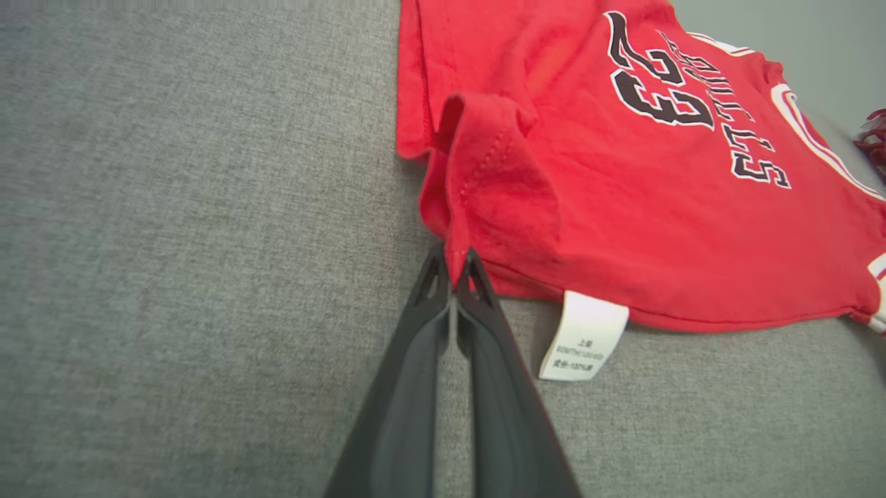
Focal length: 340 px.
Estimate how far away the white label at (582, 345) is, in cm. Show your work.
Physical size ≈ 3.0 cm
Opposite edges: (571, 381), (598, 299)
Size in the image = √((598 − 571)² + (381 − 299)²) = 86 px
Depth = focal length × physical size ÷ size in the image = 340 × 3.0 ÷ 86 = 11.9 cm
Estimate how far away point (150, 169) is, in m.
0.101
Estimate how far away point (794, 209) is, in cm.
21.4
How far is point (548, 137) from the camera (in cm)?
16.2
